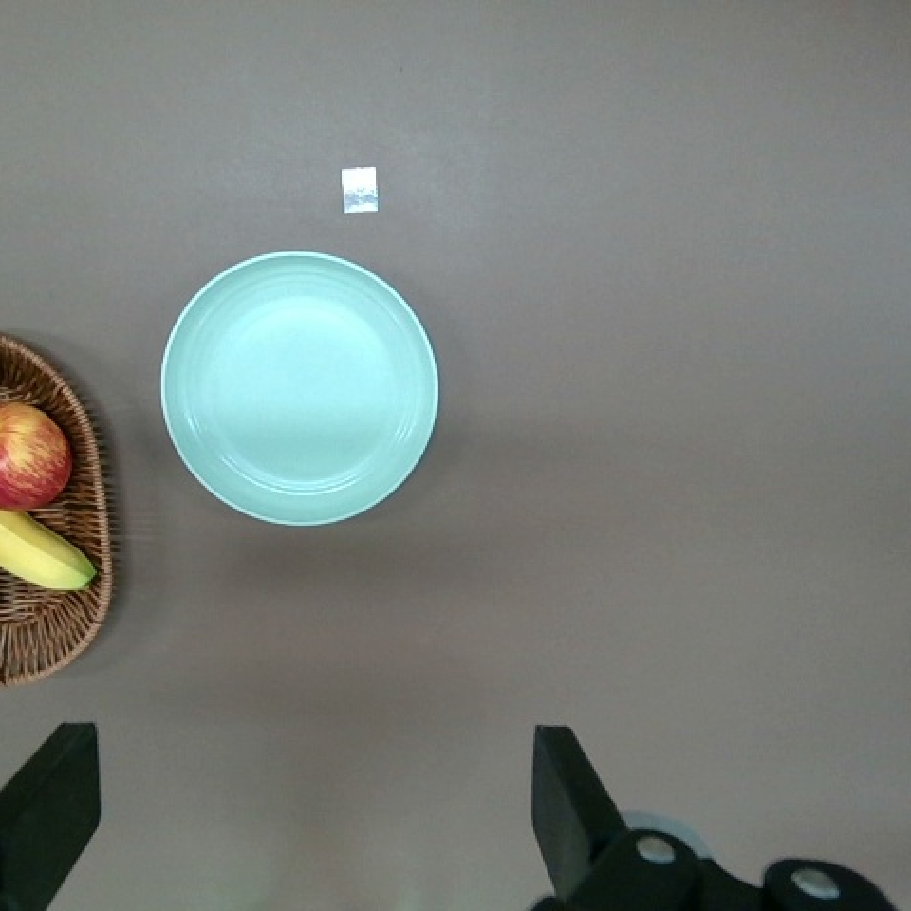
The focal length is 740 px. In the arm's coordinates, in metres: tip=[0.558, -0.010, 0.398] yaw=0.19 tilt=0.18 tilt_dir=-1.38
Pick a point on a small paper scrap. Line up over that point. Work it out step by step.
Small paper scrap: pixel (359, 190)
Where the gripper would land: (349, 408)
Offset right in the image ≈ 0.012 m
Offset up in the image ≈ 0.153 m
Image right, in the arm's axes = (cos(yaw), sin(yaw)) = (cos(0.19), sin(0.19)) = (0.982, 0.189)
Image up, in the arm's axes = (-sin(yaw), cos(yaw)) = (-0.189, 0.982)
Move = offset right * image right + offset up * image up = 0.012 * (0.982, 0.189) + 0.153 * (-0.189, 0.982) = (-0.017, 0.153) m
New position = tip + move = (0.558, -0.010) + (-0.017, 0.153) = (0.541, 0.143) m
Distance to move = sqrt((-0.017)^2 + 0.153^2) = 0.154 m
Lined up before the move (within 0.02 m)? 0.154 >= 0.02, so no
